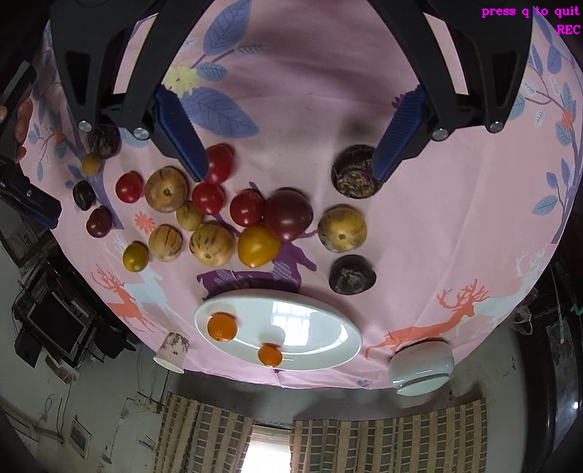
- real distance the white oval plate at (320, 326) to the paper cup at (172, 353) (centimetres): 30.9
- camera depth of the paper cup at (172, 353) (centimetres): 37.0
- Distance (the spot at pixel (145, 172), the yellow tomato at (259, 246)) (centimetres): 14.3
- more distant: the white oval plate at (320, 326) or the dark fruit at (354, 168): white oval plate
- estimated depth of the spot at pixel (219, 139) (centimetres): 16.2
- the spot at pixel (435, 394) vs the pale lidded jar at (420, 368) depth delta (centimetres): 41.3
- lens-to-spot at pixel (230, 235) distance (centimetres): 20.9
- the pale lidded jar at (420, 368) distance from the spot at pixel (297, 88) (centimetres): 43.2
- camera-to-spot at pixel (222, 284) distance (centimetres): 28.3
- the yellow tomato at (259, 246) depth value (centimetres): 19.1
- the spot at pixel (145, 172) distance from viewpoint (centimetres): 18.6
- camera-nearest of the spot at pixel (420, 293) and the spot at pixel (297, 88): spot at pixel (297, 88)
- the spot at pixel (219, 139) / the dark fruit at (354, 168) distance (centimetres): 10.8
